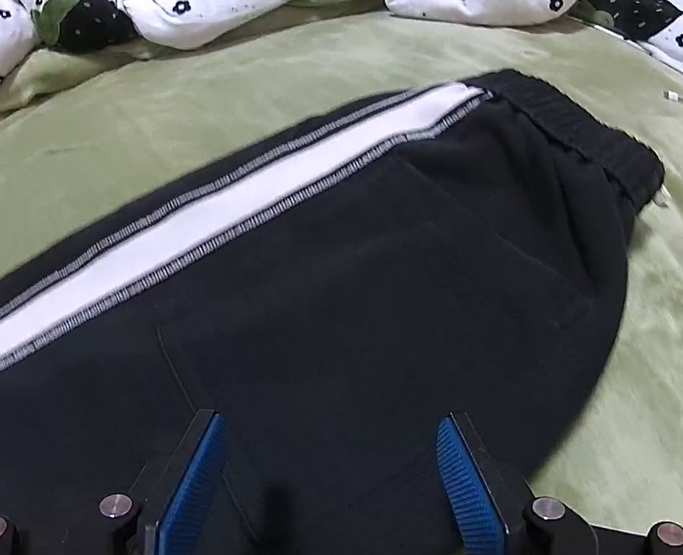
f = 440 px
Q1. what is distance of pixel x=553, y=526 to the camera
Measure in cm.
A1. About 6.3 cm.

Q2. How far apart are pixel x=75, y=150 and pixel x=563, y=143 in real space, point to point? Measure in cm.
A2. About 47.0 cm.

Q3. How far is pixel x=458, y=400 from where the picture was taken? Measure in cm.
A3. About 16.6 cm.

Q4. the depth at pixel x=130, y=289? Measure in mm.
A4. About 226 mm.

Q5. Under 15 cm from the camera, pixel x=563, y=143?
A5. No.

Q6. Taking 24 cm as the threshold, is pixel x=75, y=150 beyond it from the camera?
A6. Yes.

